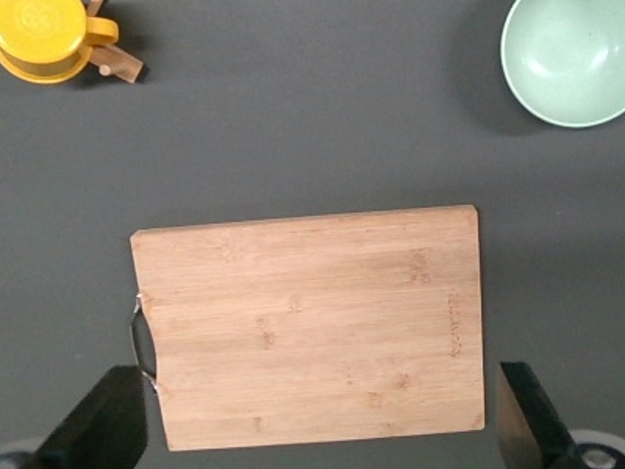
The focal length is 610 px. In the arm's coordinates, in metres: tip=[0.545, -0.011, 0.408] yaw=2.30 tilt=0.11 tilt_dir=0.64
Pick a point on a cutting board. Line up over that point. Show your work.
Cutting board: at (305, 330)
Going straight down, the gripper lands at: (354, 154)
Gap right in the picture ≈ -0.052 m
Gap up in the picture ≈ -0.172 m
Picture right, in the arm's axes = (cos(yaw), sin(yaw)) = (cos(2.30), sin(2.30)) = (-0.666, 0.746)
Picture up, in the arm's axes = (-sin(yaw), cos(yaw)) = (-0.746, -0.666)
Move = gap right · picture right + gap up · picture up = -0.052 · (-0.666, 0.746) + (-0.172) · (-0.746, -0.666) = (0.163, 0.076) m
Target = tip + move = (0.545, -0.011) + (0.163, 0.076) = (0.708, 0.065) m
Distance to move = √(0.163² + 0.076²) = 0.180 m
Lined up to begin with (within 0.02 m)? 0.180 ≥ 0.02, so no
